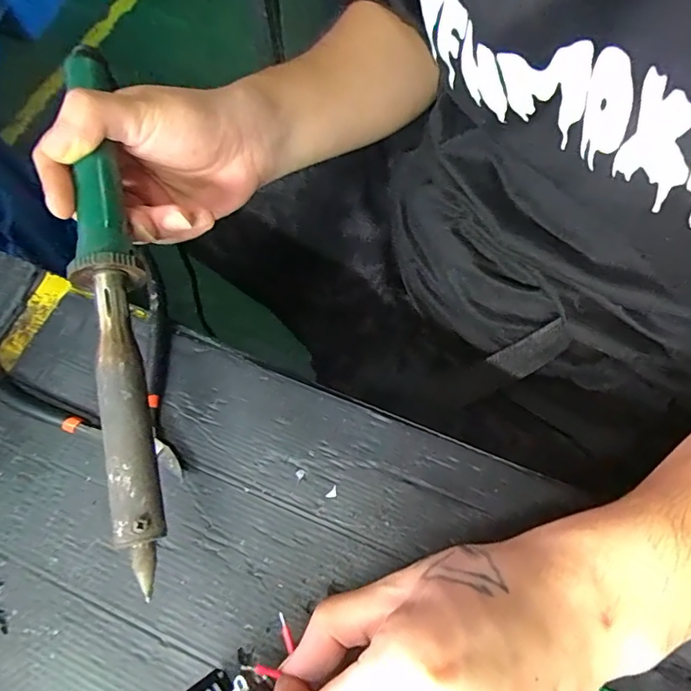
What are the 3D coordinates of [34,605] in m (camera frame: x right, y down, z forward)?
(-0.160, 0.134, 0.249)

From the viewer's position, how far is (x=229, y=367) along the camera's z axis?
293 mm

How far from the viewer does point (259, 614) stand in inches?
9.59

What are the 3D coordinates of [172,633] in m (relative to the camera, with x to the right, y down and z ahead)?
(-0.086, 0.144, 0.242)

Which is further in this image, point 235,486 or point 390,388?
point 390,388

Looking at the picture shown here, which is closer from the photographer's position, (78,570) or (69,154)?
(69,154)

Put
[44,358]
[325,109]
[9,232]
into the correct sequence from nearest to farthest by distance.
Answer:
[44,358]
[325,109]
[9,232]

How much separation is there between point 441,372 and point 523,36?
244mm

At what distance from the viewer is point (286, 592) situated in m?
0.25

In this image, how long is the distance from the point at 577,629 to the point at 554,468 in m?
0.21

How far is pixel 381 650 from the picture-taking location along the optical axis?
0.15 metres

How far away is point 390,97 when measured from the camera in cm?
36.7

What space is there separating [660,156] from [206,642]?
0.30 m

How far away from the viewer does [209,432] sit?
0.28 m

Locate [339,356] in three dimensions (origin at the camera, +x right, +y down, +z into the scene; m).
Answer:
(-0.005, 0.010, 0.446)

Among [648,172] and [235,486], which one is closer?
[648,172]

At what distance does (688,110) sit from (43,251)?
75.3 centimetres

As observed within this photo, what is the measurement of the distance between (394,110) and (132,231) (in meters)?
0.23

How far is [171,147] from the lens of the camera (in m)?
0.25

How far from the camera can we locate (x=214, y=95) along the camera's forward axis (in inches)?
10.76

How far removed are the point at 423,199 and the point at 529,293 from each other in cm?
11.1

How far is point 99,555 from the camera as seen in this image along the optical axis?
258 mm

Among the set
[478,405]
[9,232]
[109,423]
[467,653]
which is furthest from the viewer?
[9,232]
